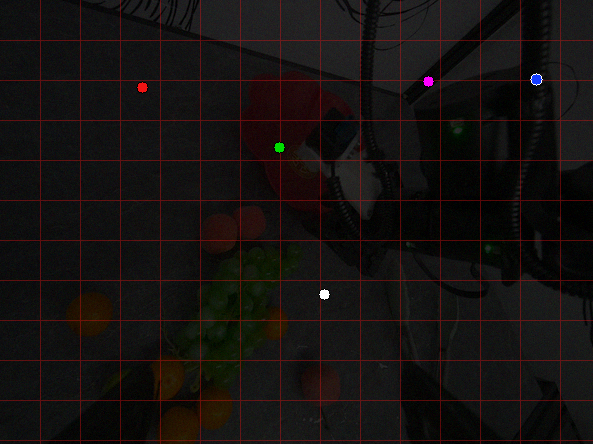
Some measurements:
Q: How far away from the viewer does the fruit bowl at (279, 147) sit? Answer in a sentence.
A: The fruit bowl at (279, 147) has a depth from the camera of 42.5 centimeters.
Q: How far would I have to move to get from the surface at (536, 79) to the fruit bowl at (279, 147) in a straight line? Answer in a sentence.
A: Measured in 3D, the distance from the surface at (536, 79) to the fruit bowl at (279, 147) is 32.4 centimeters.
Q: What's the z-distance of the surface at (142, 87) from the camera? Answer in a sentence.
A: The picture puts the surface at (142, 87) at a depth of 33.3 centimeters.
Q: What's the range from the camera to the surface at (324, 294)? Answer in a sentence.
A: From the lens, the surface at (324, 294) is about 37.0 centimeters away.
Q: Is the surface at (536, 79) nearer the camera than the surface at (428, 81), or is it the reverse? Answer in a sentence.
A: Comparing how far the surface at (536, 79) and the surface at (428, 81) are from the camera, the nearer is the surface at (536, 79).
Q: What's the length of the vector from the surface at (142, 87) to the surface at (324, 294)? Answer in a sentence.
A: The direct distance between the surface at (142, 87) and the surface at (324, 294) works out to 35.3 centimeters.
